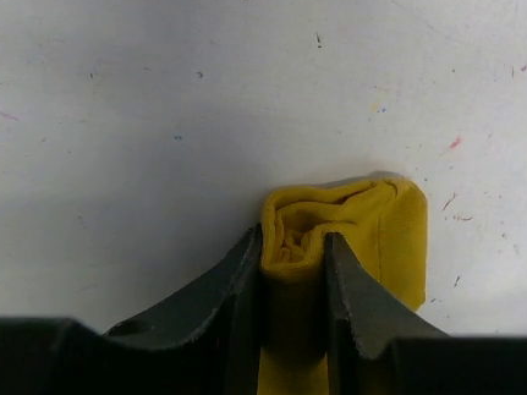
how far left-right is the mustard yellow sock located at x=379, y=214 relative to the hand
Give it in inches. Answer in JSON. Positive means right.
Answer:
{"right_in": 1.1}
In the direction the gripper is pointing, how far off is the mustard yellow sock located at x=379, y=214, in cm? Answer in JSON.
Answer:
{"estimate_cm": 1.8}
